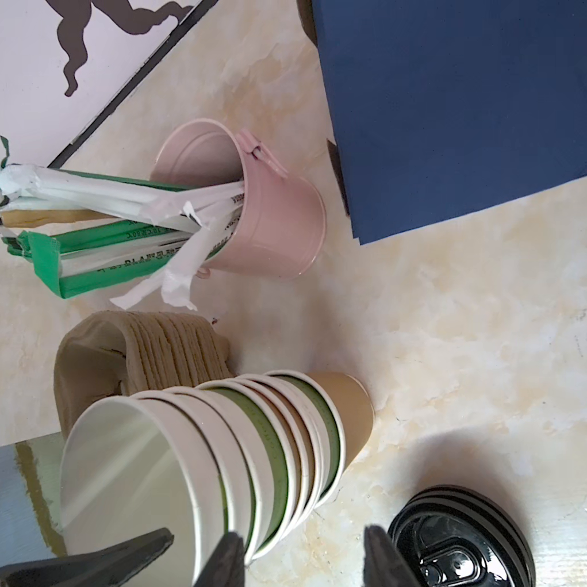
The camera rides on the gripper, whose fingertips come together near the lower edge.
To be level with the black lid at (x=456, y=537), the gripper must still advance 11.7 cm.
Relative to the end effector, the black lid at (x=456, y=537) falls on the right.
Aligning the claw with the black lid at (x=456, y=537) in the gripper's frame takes 10.4 cm to the right and 14.9 cm down.
